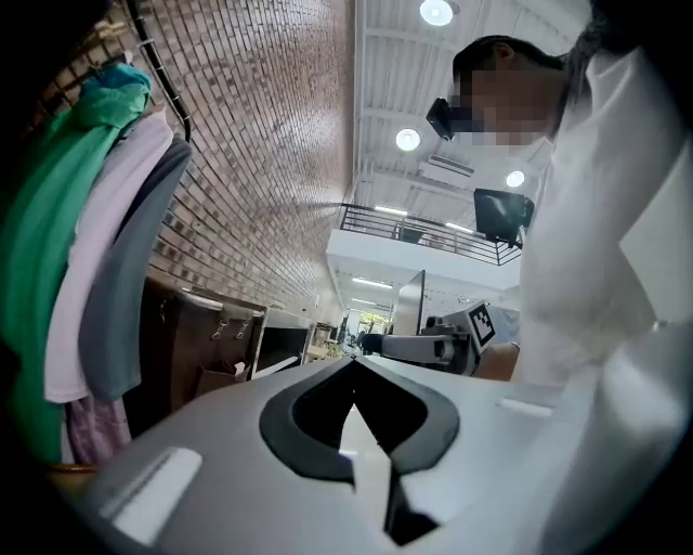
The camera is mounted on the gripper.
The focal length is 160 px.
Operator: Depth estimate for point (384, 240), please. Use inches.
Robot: Roughly 135.1 in from the viewpoint.
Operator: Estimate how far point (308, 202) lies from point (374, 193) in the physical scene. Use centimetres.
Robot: Close to 329.7 cm.
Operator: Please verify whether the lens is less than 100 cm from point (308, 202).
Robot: No.
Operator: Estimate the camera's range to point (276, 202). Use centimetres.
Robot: Somewhere near 131.3 cm.
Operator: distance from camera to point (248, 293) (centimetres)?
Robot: 122.9 cm or so.
